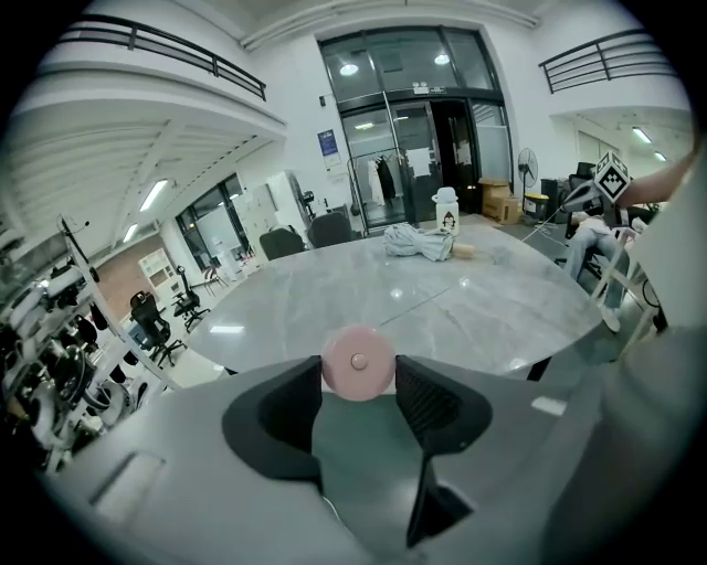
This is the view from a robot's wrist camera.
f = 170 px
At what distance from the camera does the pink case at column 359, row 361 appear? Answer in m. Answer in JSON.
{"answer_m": 0.10}
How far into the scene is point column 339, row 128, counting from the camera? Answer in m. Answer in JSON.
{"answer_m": 2.33}
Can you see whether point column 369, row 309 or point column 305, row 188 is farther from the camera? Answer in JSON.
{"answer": "point column 305, row 188"}
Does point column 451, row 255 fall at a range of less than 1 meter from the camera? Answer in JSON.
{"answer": true}
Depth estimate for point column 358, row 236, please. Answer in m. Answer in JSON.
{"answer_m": 3.23}
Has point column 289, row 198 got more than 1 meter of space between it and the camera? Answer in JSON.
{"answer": true}
